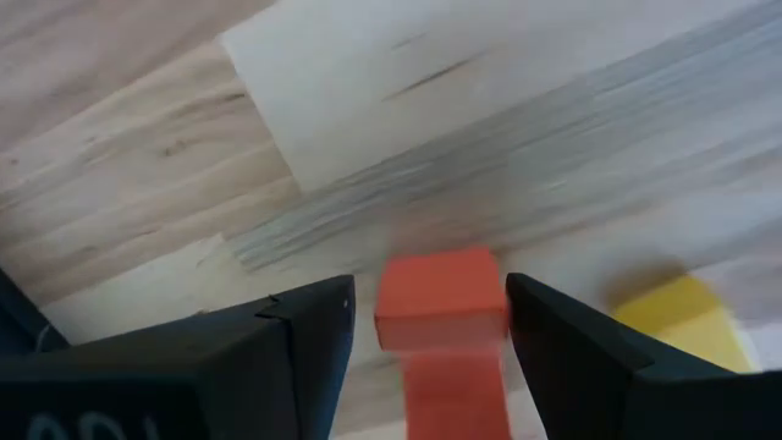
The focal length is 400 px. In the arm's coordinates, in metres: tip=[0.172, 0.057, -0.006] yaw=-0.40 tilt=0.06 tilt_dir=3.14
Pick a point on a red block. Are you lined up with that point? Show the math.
Red block: pixel (441, 320)
Spot straight below the gripper: (431, 293)
Gap right in the picture ≈ 0.002 m
Gap up in the picture ≈ 0.006 m (measured in the arm's xy plane; from this camera angle, the point appears below the landing spot)
Picture right, in the arm's axes = (cos(yaw), sin(yaw)) = (cos(-0.40), sin(-0.40)) = (0.921, -0.389)
Picture up, in the arm's axes = (-sin(yaw), cos(yaw)) = (0.389, 0.921)
Move = gap right * picture right + gap up * picture up = 0.002 * (0.921, -0.389) + 0.006 * (0.389, 0.921) = (0.004, 0.005) m
Goal = tip + move = (0.172, 0.057) + (0.004, 0.005) = (0.176, 0.062) m
Length of the move = sqrt(0.004^2 + 0.005^2) = 0.006 m
Lined up (within 0.02 m)? 0.006 < 0.02, so yes
